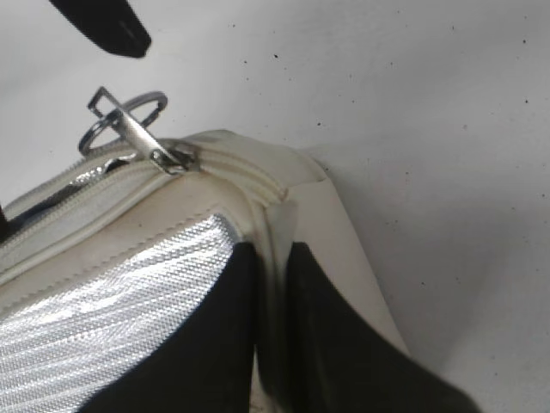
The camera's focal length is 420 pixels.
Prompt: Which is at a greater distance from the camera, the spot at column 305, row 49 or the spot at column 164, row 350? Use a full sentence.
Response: Of the spot at column 305, row 49 and the spot at column 164, row 350, the camera is farther from the spot at column 305, row 49.

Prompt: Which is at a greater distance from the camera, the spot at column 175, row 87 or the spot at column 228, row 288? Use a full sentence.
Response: Of the spot at column 175, row 87 and the spot at column 228, row 288, the camera is farther from the spot at column 175, row 87.

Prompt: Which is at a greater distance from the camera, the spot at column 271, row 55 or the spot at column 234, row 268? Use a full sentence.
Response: Of the spot at column 271, row 55 and the spot at column 234, row 268, the camera is farther from the spot at column 271, row 55.

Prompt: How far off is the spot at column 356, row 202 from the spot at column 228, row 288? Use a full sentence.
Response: The actual distance between the spot at column 228, row 288 and the spot at column 356, row 202 is close to 13.8 centimetres.

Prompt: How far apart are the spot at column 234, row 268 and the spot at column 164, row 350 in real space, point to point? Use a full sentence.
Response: The straight-line distance between the spot at column 234, row 268 and the spot at column 164, row 350 is 3.2 centimetres.

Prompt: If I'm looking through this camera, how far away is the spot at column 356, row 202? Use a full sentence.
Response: The camera sees the spot at column 356, row 202 at a depth of 21.9 centimetres.

